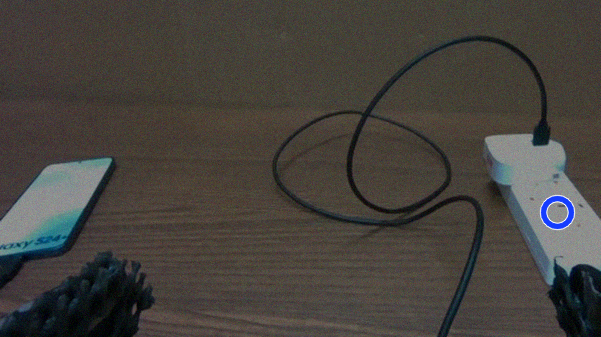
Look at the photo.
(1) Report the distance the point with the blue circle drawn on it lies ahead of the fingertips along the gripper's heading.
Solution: 9.1 in
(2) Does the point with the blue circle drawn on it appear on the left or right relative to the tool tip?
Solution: right
